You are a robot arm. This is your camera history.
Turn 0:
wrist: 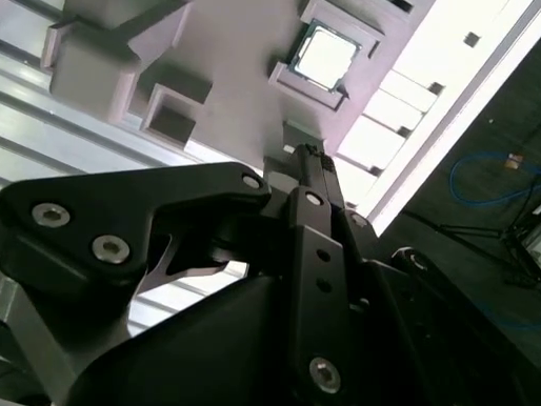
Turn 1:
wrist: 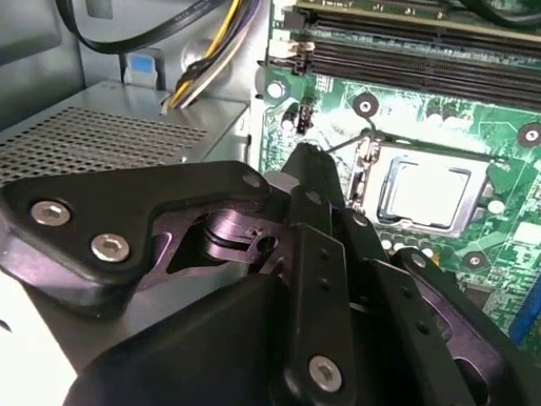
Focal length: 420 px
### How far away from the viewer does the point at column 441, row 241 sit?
Approx. 22.5 centimeters

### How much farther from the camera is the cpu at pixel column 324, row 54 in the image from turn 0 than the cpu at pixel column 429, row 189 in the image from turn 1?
7.3 centimeters

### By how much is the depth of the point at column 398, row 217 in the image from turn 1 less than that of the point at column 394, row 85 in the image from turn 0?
8.9 centimeters

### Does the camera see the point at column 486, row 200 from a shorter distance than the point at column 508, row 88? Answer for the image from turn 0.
No

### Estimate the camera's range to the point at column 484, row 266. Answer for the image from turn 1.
Approx. 22.6 centimeters

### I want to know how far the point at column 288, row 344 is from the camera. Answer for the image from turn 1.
Approx. 6.6 centimeters

